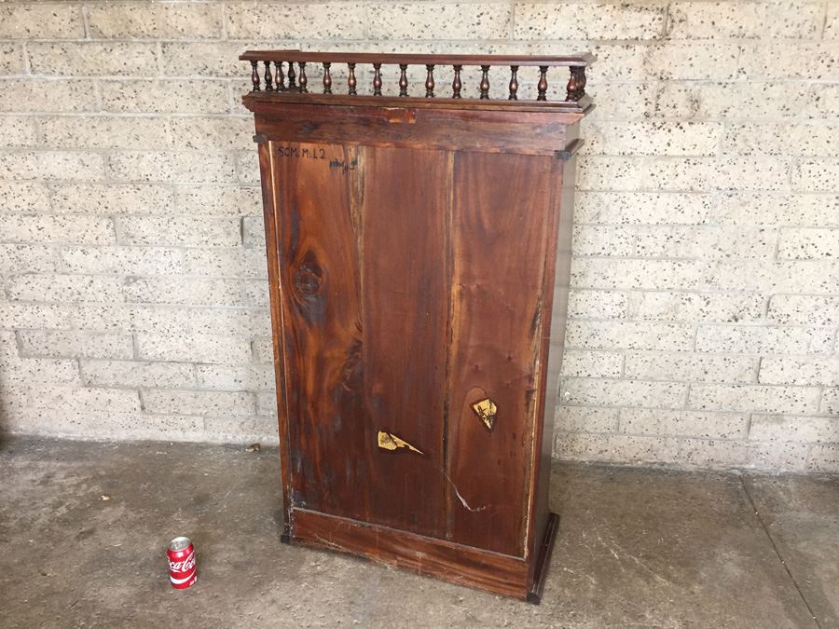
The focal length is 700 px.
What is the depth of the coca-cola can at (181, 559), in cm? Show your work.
Opposite edges: (177, 537), (185, 589)
Real size ≈ 13.6 cm
Apparent size = √((185 − 177)² + (589 − 537)²) = 53 px
Depth = focal length × real size ÷ apparent size = 700 × 13.6 ÷ 53 = 179.6 cm
